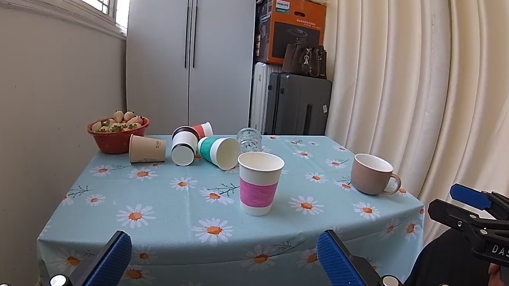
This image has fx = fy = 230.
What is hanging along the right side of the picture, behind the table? A cream curtain
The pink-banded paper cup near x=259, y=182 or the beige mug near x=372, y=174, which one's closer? the pink-banded paper cup
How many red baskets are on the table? One
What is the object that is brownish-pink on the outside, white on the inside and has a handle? It is a mug.
